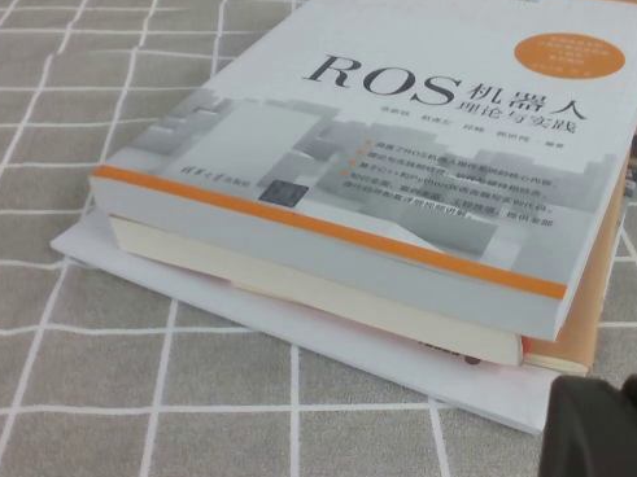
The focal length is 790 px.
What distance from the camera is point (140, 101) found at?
1.431 ft

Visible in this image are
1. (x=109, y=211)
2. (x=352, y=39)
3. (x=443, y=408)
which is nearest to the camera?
(x=443, y=408)

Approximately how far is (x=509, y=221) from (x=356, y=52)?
0.15 metres

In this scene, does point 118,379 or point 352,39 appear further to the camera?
point 352,39

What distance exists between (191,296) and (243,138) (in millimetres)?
67

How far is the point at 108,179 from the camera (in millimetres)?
297

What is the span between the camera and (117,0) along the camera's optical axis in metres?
0.55

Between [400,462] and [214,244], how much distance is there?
0.10 metres

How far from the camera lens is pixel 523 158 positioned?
0.960 feet

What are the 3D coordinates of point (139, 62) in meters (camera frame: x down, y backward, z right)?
(-0.104, -0.473, -0.106)

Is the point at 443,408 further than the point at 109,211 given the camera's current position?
No

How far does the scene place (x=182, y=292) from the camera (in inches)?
12.10

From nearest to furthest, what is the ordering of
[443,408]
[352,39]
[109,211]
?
[443,408] → [109,211] → [352,39]

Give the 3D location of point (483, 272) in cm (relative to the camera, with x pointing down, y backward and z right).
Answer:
(1.0, -24.0, 5.0)

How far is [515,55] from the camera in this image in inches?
14.23

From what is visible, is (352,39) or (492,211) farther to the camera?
(352,39)

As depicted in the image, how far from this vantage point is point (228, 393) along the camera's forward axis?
273 mm

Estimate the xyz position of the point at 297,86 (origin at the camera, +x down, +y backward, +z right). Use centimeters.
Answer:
(-6.7, -35.1, -0.9)

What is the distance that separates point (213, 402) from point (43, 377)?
65 millimetres

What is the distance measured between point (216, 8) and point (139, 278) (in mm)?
274

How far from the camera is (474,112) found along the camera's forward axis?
1.058 feet

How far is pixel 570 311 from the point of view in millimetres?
267

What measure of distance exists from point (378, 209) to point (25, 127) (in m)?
0.24
